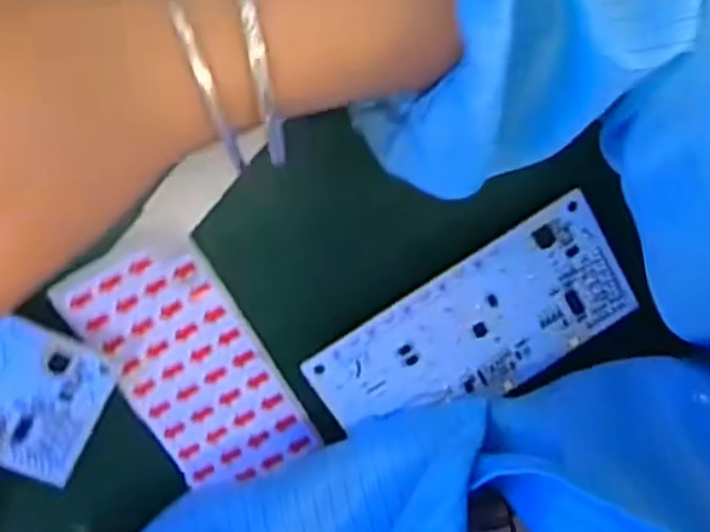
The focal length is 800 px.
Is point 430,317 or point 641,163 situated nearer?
point 641,163

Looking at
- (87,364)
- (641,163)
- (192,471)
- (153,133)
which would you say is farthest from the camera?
(192,471)

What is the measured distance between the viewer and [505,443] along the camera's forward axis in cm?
26.8

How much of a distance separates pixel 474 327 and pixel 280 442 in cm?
8.7

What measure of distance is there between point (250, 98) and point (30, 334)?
13.5 centimetres

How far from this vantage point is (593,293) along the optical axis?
29.7 centimetres

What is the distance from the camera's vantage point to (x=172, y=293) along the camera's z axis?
0.296 meters

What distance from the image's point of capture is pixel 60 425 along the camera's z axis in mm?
290

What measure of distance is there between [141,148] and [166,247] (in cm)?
11.2

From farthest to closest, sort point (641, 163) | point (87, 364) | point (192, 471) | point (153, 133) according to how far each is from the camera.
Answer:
1. point (192, 471)
2. point (87, 364)
3. point (641, 163)
4. point (153, 133)

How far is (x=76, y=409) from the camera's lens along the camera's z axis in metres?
0.288

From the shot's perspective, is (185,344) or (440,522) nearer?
(440,522)

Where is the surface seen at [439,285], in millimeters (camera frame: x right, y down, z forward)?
(30, 5, 283)

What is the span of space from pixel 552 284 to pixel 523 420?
0.165 feet

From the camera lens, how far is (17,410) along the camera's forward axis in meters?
0.285

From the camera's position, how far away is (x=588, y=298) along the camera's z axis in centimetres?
29.7

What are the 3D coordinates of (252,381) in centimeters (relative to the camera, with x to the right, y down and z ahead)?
(-3.8, 4.1, 31.0)

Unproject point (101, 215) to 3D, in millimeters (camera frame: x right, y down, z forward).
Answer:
(-56, -12, 177)

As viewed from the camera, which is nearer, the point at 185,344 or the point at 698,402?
the point at 698,402

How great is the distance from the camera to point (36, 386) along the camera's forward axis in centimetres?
28.4

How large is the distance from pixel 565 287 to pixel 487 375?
0.043 m

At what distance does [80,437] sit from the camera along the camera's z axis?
29.1cm
